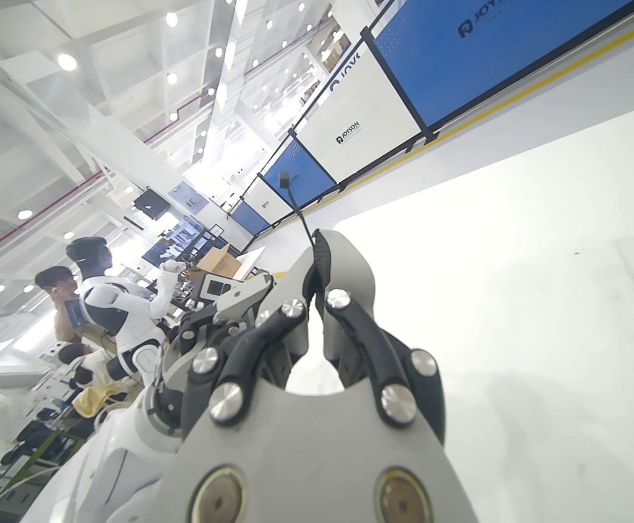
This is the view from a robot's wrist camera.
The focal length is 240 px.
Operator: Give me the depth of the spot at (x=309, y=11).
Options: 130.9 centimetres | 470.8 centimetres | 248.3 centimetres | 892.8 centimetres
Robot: 470.8 centimetres
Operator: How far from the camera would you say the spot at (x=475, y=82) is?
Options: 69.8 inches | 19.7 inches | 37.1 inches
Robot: 69.8 inches
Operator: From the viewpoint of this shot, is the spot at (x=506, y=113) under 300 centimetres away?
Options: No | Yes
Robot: Yes
